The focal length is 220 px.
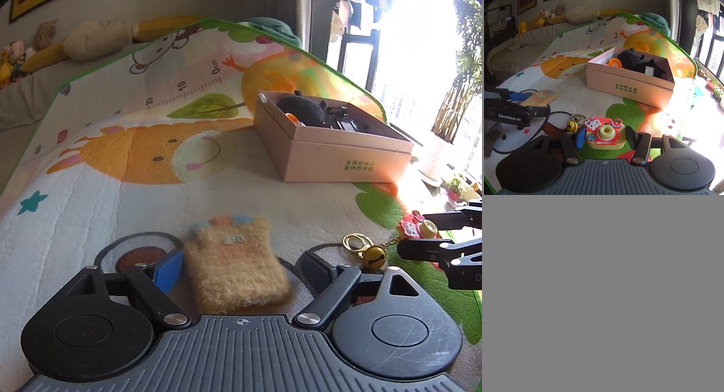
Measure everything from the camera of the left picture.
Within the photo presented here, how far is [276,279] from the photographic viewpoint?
0.130 metres

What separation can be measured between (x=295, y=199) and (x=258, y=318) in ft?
0.600

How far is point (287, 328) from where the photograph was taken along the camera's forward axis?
57 mm

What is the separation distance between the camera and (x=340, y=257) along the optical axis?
17.4 cm

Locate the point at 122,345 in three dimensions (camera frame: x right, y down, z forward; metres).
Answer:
(-0.031, 0.039, 0.044)

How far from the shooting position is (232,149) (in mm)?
319

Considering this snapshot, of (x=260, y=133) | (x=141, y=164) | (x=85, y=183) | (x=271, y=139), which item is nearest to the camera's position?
(x=85, y=183)

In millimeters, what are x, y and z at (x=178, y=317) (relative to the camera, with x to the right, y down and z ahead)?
(-20, 37, 62)

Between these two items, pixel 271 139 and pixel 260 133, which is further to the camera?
pixel 260 133

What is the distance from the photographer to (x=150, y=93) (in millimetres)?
557

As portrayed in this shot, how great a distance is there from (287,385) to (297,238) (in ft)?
0.516

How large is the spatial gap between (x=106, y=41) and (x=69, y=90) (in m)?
0.388

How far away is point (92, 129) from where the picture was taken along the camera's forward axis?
1.217ft

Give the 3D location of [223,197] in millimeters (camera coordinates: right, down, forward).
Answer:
(-18, -1, 227)

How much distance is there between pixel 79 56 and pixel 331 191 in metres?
1.199

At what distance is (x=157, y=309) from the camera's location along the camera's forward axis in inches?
2.53

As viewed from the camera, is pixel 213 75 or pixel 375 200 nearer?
pixel 375 200

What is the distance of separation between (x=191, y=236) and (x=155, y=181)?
9.5 centimetres

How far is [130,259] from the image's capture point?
156 mm

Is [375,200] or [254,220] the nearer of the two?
[254,220]

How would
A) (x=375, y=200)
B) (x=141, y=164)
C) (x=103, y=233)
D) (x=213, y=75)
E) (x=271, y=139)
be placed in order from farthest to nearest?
(x=213, y=75), (x=271, y=139), (x=141, y=164), (x=375, y=200), (x=103, y=233)

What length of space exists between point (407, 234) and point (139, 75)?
744 millimetres

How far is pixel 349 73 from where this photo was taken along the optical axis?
2.620 m
